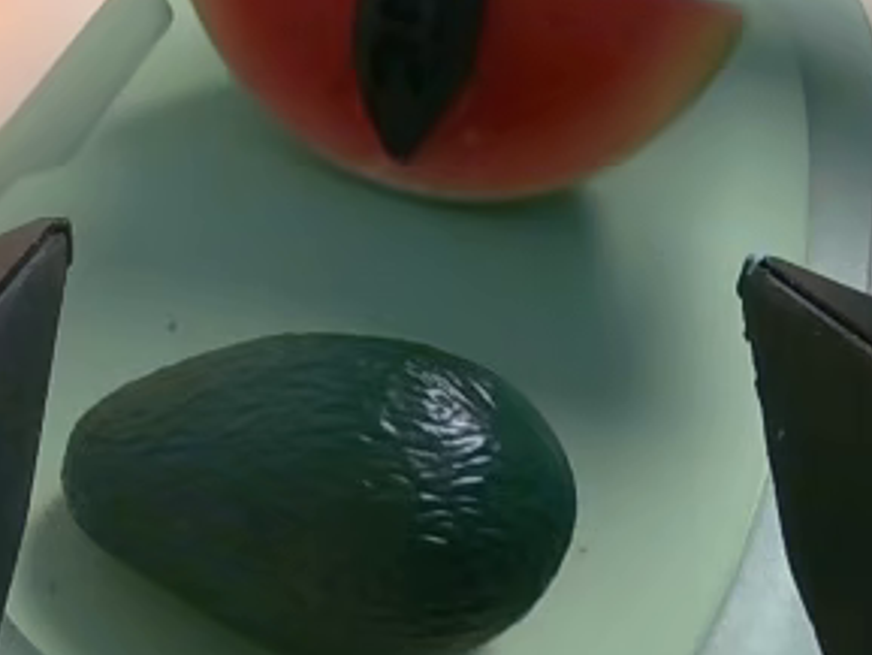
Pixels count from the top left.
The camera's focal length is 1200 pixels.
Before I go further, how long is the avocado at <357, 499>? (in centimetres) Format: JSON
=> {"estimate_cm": 8.1}
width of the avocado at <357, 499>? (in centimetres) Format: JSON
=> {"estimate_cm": 5.6}
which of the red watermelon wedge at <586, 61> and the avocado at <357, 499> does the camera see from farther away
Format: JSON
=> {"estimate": "red watermelon wedge"}
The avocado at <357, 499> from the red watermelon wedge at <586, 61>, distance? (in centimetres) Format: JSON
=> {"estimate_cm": 11.8}
